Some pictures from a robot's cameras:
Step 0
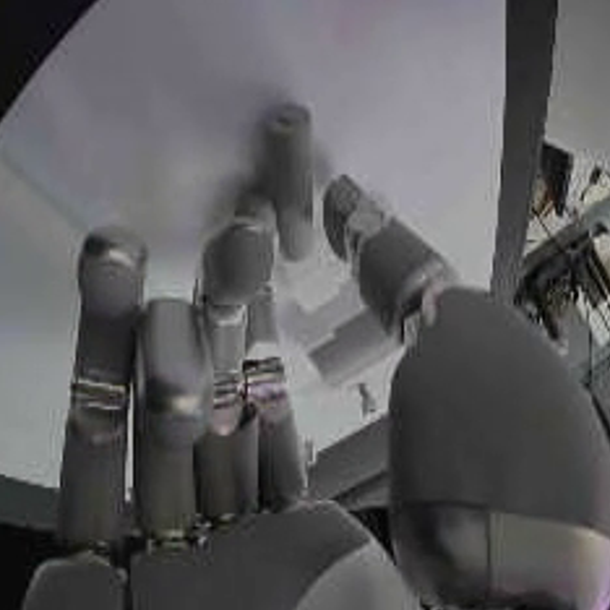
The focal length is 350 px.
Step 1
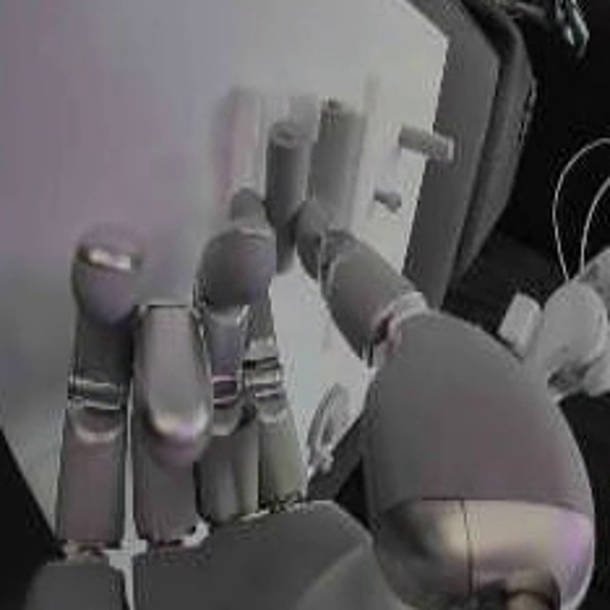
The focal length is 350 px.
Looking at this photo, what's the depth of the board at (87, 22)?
~7.7 centimetres.
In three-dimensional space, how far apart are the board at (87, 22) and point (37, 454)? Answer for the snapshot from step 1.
~12.3 centimetres.
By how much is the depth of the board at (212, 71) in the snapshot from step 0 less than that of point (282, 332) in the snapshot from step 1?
12.6 centimetres.
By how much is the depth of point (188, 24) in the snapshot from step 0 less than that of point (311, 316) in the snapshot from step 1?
16.3 centimetres.
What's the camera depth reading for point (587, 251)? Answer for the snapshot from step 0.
~99.1 centimetres.
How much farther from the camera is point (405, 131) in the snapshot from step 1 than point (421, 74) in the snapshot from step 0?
13.6 centimetres.
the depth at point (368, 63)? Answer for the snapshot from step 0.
~10.3 centimetres.
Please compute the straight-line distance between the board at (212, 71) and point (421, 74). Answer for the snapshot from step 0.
~7.2 centimetres.
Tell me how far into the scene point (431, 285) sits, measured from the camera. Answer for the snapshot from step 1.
~57.7 centimetres.
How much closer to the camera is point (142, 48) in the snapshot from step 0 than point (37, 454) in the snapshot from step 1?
2.8 centimetres.
